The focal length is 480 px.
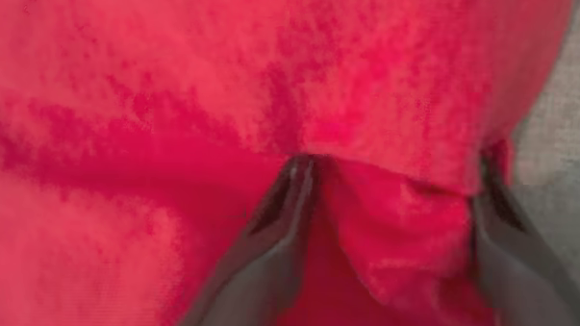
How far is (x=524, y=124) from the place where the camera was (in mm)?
84

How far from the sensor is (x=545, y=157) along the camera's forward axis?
82 mm

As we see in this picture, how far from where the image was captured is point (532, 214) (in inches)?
3.38

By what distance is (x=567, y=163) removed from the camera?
0.263ft

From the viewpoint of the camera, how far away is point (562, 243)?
8.3cm

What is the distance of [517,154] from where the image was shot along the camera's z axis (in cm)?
8.5

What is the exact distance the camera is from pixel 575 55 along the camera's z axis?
76 mm
